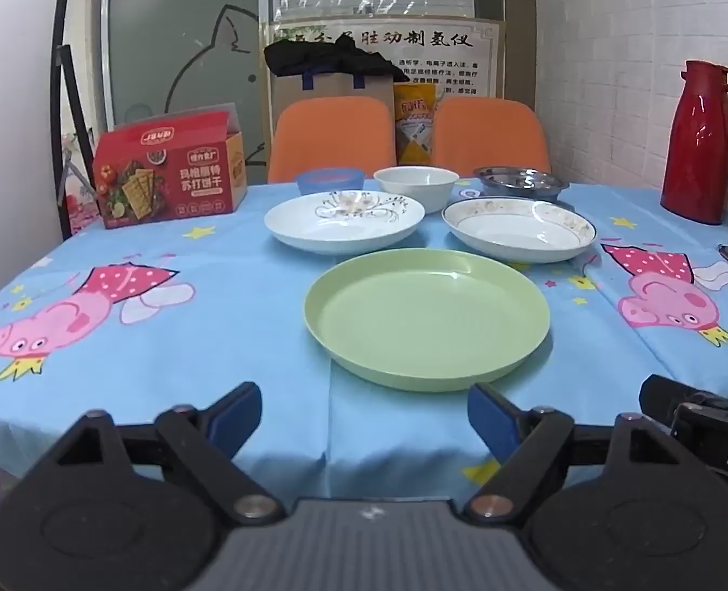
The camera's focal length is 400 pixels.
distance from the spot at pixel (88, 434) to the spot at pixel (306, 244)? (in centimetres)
Close to 31.0 cm.
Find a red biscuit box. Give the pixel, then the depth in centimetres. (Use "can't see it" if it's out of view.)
(169, 172), 51.2 cm
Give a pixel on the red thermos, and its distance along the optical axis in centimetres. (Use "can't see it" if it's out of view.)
(704, 140), 45.7 cm
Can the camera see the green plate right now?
Yes.
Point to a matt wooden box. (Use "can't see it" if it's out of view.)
can't see it
